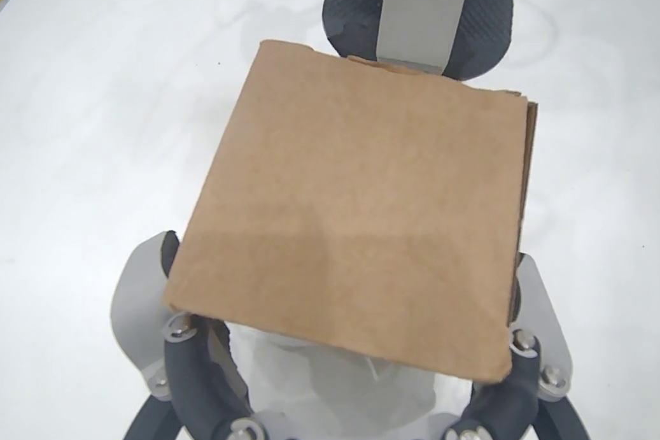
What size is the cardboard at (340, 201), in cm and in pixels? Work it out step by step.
Real span ≈ 8.1 cm
Edges: (209, 172), (517, 241)
Span in pixels = √((517 − 209)² + (241 − 172)²) = 316 px
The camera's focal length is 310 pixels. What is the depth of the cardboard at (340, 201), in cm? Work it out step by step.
Depth = focal length × real span / span in pixels = 310 × 8.1 / 316 = 7.9 cm
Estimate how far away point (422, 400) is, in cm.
14.0
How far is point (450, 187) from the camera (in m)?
0.077
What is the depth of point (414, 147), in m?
0.080
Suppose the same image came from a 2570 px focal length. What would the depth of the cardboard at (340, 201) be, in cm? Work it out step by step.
Depth = focal length × real span / span in pixels = 2570 × 8.1 / 316 = 65.9 cm
